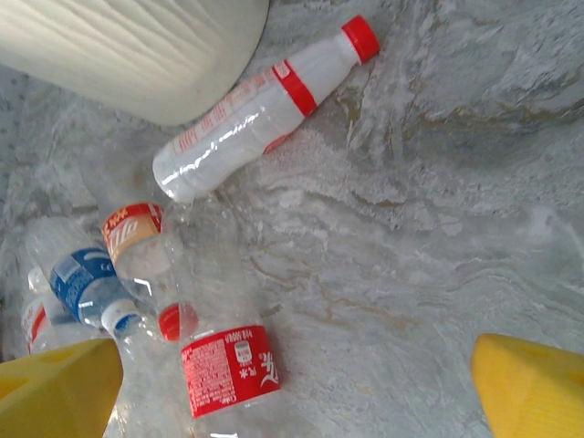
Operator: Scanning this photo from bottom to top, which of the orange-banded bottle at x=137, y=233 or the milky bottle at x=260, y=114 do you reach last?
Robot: the milky bottle
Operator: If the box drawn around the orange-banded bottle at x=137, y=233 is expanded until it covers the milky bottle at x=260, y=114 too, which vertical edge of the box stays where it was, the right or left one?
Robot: left
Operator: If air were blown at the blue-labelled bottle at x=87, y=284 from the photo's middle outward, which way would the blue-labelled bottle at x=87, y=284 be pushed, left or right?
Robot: left
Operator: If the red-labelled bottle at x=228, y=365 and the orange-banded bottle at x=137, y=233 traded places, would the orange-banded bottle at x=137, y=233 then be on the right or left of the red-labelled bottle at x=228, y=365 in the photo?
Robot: right
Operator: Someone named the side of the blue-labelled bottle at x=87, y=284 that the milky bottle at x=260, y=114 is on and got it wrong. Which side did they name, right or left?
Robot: left
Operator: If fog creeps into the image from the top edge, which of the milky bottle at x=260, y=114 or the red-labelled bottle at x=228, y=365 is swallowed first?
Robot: the milky bottle
